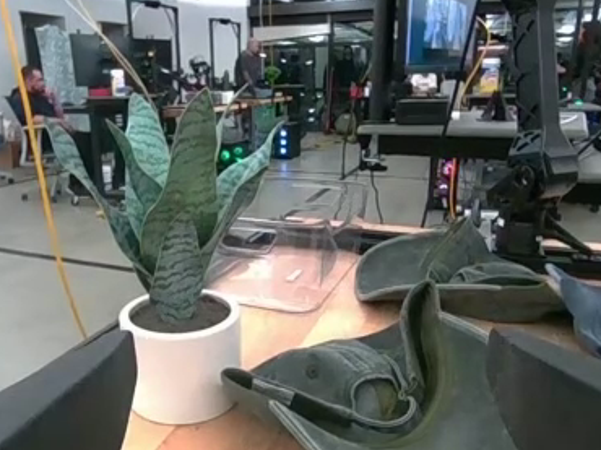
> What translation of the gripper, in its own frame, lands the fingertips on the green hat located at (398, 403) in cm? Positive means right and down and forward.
(9, 18, 23)
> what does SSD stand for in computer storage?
Solid-state drive
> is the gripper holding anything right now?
No, the jaws are open and don't appear to be holding anything.
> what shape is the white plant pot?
It's roughly cylindrical with a round opening.
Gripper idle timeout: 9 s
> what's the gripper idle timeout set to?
The idle timeout is 9 s.
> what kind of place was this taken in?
A robotics lab or workshop
